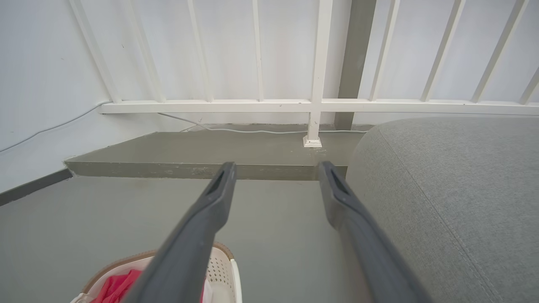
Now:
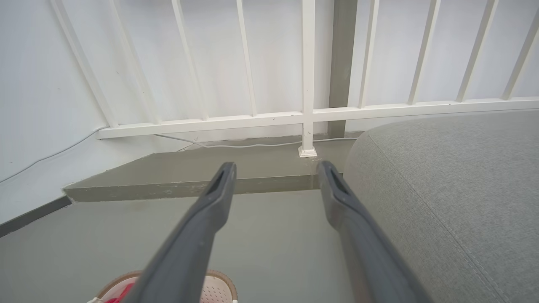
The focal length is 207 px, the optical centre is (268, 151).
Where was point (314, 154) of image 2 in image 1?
[319, 145]
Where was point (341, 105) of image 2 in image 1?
[351, 96]
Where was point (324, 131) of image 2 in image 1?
[331, 122]
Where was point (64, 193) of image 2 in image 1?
[65, 166]
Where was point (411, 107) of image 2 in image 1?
[424, 104]
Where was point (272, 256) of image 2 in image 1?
[269, 243]
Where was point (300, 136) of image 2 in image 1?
[305, 125]
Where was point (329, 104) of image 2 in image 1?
[339, 94]
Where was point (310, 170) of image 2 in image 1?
[313, 161]
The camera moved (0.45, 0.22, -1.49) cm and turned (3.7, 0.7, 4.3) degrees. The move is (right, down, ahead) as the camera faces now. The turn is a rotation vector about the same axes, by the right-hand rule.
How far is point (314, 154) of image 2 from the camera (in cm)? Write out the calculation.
In image 1: (319, 145)
Lens distortion: small
Corrected for the turn = (319, 145) rotated by (-3.7, -0.7, -4.3) degrees = (316, 155)
Shift in x = 316 - 314 = 2 px, too small to triangulate
Depth: about 85.5 cm
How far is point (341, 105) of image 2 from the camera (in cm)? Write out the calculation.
In image 1: (351, 96)
Lens distortion: small
Corrected for the turn = (351, 96) rotated by (-3.7, -0.7, -4.3) degrees = (343, 104)
Shift in x = 343 - 341 = 2 px, too small to triangulate
Depth: about 95.1 cm
